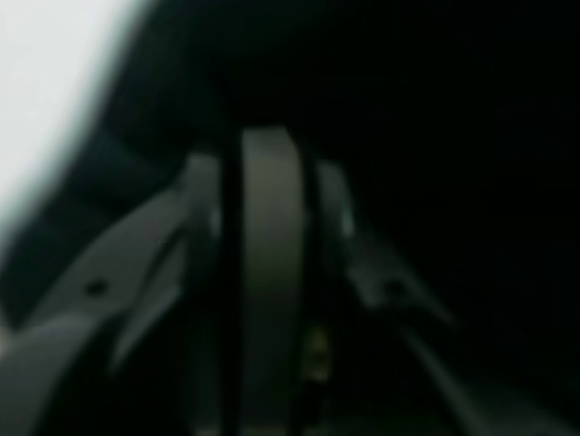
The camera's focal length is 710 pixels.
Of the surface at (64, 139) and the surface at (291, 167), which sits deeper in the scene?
surface at (64, 139)
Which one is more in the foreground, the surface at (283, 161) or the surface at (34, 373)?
surface at (34, 373)
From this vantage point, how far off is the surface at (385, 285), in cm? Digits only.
9
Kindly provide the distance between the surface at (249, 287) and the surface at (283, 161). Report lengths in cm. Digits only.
2
